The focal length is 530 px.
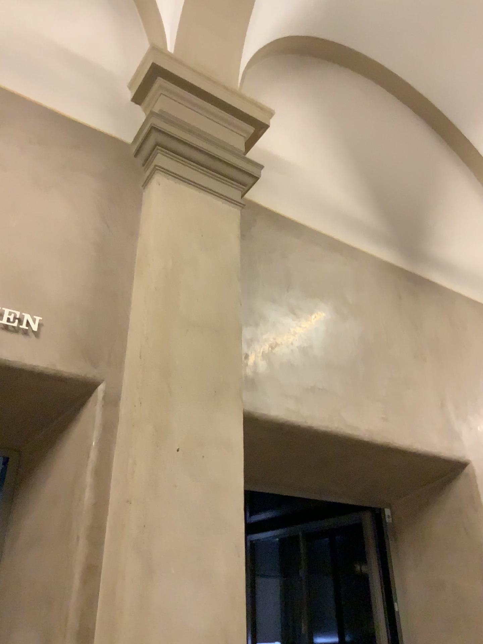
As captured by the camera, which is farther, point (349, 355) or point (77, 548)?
point (349, 355)

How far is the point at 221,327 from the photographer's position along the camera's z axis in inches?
105

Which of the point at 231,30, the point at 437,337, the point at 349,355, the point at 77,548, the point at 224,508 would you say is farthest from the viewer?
the point at 437,337

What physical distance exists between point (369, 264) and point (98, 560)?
281 cm

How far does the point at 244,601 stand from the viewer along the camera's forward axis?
208 cm

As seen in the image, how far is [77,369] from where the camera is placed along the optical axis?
91.7 inches

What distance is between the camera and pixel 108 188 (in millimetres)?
2881

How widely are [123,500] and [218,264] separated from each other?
133cm

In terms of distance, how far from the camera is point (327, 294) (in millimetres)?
3533

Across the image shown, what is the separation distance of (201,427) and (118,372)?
44 centimetres

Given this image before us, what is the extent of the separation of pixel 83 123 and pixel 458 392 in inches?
120

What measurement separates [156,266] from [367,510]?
232cm

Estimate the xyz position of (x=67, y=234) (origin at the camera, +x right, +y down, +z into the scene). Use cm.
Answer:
(-84, -40, 259)

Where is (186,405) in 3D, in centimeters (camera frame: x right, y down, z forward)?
(-24, 39, 235)

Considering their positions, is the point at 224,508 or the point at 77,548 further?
the point at 224,508

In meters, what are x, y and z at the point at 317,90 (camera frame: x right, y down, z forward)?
(0.68, -2.01, 4.78)

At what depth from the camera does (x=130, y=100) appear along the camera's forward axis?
10.8ft

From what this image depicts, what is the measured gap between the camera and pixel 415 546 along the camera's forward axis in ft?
11.7

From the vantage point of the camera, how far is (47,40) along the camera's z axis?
3.09m

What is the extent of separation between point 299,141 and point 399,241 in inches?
45.7

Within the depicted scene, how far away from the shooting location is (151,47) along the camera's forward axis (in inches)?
134

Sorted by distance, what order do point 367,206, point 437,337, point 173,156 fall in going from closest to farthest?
point 173,156, point 437,337, point 367,206
